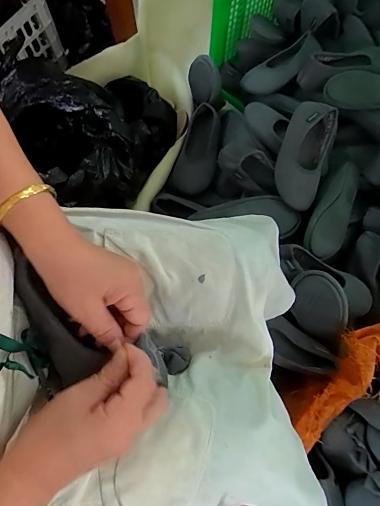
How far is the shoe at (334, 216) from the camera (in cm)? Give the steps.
Edge pixels: (349, 161), (317, 257)
Real span parallel to the image plane ~ 21.9 cm
Apparent span = sqrt((349 - 317)**2 + (257 - 161)**2) = 101 px
Focal length ~ 340 px
Depth = focal length * real span / apparent span = 340 * 21.9 / 101 = 73.7 cm
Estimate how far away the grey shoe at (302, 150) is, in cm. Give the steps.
Edge pixels: (321, 103), (287, 204)
Real span parallel to the image plane ~ 22.7 cm
Apparent span = sqrt((321 - 287)**2 + (204 - 103)**2) = 107 px
Depth = focal length * real span / apparent span = 340 * 22.7 / 107 = 72.1 cm
